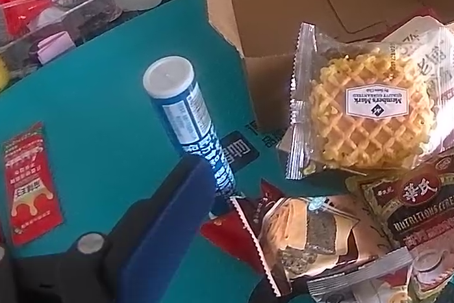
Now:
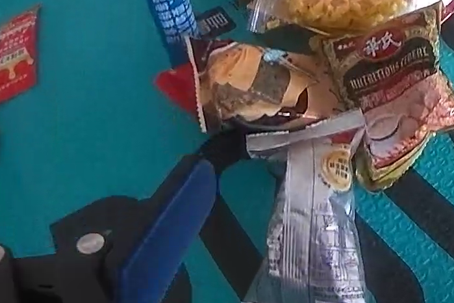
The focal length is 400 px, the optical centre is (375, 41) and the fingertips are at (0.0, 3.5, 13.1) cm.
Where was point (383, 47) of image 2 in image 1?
[421, 193]
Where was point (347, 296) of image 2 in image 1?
out of view
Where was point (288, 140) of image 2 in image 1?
[346, 281]
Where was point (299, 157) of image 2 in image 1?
out of view
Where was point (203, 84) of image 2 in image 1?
[265, 249]
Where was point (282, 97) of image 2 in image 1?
[334, 246]
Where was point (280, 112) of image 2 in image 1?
[338, 263]
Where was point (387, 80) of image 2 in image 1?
[427, 221]
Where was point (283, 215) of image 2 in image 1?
out of view
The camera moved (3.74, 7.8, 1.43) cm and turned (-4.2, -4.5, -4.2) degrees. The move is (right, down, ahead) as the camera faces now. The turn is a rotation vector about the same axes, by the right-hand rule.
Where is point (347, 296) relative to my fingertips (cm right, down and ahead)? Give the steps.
Match in image 1: out of view, so can't triangulate
Depth by eye: about 15.2 cm
Right of the camera: about -1.2 cm
Down from the camera: about 11.4 cm
From the fingertips = (right, down, depth) - fingertips = (-1.2, 11.4, 15.2) - (0.0, 3.5, 13.1) = (-1.2, 7.9, 2.1) cm
Between the fingers? no
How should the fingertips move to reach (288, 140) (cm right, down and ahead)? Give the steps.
Match in image 1: (346, 281)
Lens distortion: too large to triangulate
Depth by eye: about 21.3 cm
Right of the camera: about -4.8 cm
Down from the camera: about 5.4 cm
From the fingertips = (right, down, depth) - fingertips = (-4.8, 5.4, 21.3) - (0.0, 3.5, 13.1) = (-4.8, 1.9, 8.2) cm
Between the fingers? no
